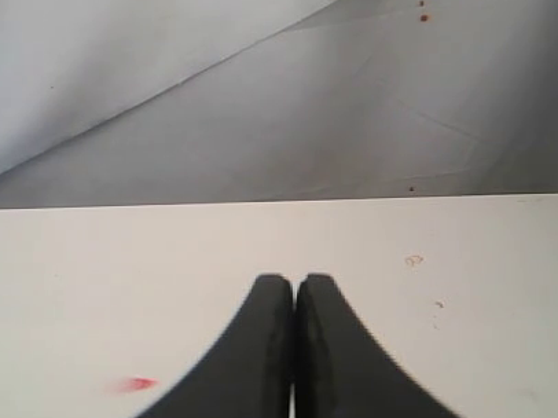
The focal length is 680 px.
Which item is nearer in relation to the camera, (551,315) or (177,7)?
(551,315)

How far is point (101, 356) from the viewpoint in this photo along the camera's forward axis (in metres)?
0.50

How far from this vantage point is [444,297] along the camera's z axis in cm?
53.0

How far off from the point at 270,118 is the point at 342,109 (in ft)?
0.33

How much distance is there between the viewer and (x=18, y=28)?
0.86 m

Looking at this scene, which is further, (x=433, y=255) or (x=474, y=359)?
(x=433, y=255)

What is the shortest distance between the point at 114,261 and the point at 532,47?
1.898ft

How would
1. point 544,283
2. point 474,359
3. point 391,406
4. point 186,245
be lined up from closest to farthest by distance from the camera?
point 391,406 < point 474,359 < point 544,283 < point 186,245

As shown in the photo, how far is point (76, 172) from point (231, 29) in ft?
1.00

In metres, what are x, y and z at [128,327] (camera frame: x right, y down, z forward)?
(-0.115, 0.091, 0.527)

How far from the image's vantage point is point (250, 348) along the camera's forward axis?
90mm

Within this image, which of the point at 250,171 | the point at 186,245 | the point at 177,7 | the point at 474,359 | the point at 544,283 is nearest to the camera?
the point at 474,359

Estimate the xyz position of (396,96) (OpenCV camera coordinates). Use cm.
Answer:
(15.6, -14.8, 88.9)

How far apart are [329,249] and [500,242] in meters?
0.15

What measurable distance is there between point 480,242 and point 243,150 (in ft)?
1.37

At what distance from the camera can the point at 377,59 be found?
868mm

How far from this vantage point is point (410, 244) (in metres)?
0.61

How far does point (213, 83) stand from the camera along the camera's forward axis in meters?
0.89

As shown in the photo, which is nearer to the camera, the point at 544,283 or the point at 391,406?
the point at 391,406

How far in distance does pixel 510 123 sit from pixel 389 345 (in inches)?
20.35

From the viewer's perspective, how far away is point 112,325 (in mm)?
530

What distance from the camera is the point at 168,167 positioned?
95.2 cm

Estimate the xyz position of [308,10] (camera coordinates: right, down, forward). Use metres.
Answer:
(0.037, -0.251, 0.843)
